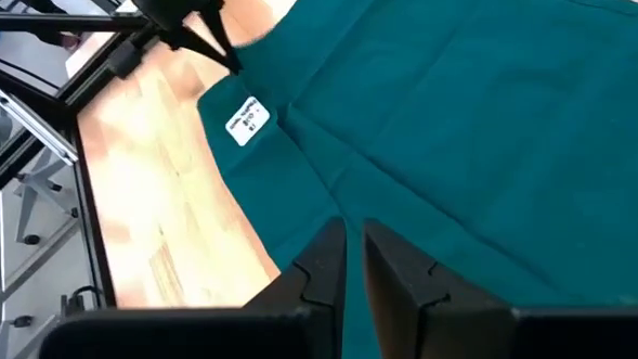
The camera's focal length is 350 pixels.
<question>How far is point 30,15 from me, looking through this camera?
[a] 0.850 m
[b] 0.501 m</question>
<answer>b</answer>
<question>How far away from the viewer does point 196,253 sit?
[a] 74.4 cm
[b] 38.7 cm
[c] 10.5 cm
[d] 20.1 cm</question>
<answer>b</answer>
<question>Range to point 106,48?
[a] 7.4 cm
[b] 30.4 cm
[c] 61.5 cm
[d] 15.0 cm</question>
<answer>c</answer>
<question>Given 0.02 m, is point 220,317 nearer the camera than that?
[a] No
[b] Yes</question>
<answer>a</answer>
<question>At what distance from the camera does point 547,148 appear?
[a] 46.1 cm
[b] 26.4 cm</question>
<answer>b</answer>
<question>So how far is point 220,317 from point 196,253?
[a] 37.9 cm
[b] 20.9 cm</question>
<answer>a</answer>
